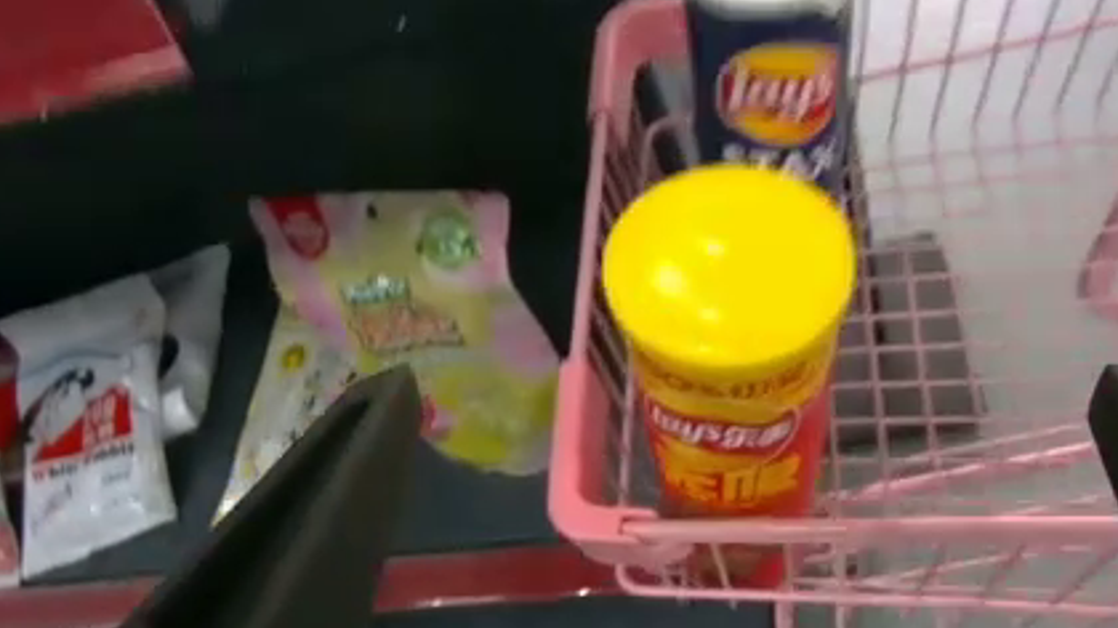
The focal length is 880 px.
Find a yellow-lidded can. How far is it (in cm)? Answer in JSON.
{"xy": [730, 251], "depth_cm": 24.0}
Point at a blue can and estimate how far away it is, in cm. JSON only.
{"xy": [767, 3], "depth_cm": 31.3}
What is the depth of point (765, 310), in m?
0.234
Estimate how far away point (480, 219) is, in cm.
45.7
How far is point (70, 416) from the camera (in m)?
0.690
